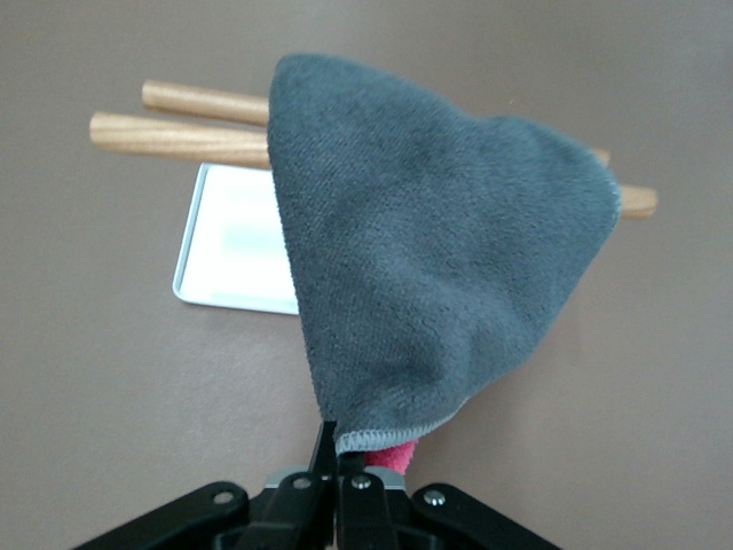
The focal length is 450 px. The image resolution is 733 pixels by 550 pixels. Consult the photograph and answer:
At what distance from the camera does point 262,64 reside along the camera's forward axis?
1.144 feet

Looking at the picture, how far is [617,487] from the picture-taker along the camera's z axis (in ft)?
0.91

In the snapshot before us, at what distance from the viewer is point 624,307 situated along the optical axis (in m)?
0.32

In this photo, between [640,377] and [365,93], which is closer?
[365,93]

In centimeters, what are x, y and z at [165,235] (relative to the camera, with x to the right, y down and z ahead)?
(-13.6, -3.0, 29.5)

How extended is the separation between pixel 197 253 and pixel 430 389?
208 millimetres

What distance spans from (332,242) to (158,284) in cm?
18.4

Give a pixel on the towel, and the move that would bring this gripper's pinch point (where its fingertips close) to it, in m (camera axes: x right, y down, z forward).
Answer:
(435,264), offset (0.033, -0.068, -0.011)

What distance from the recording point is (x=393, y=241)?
0.493 feet

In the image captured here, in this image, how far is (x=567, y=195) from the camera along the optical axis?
159 mm

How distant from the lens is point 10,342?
0.26 meters

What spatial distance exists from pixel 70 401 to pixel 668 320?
39.8 centimetres

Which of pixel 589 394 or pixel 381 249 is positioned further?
pixel 589 394

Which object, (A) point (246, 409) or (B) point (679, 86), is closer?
(A) point (246, 409)

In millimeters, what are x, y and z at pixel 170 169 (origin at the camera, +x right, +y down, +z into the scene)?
(-141, -78, 311)

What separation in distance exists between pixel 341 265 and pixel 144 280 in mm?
192

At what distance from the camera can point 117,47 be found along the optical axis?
0.34m

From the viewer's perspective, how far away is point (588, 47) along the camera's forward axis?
1.303 feet
